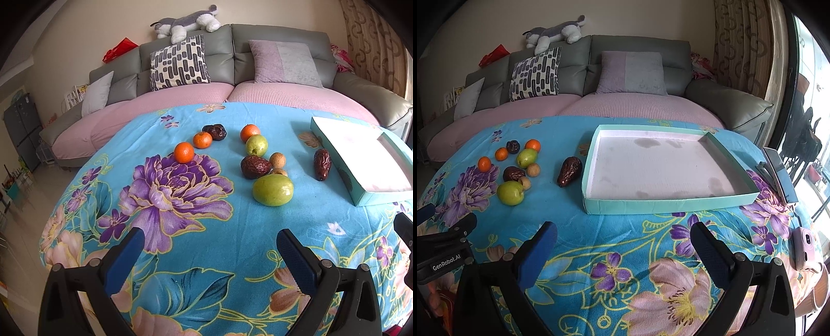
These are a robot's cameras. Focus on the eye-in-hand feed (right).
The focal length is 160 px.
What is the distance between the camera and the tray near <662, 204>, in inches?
8 inches

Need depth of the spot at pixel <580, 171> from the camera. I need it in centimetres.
26 centimetres

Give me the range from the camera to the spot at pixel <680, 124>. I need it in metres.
0.47 metres

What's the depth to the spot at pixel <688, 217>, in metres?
0.21 metres

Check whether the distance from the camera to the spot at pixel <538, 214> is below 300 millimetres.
Yes

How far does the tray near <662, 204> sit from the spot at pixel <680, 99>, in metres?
0.82 metres

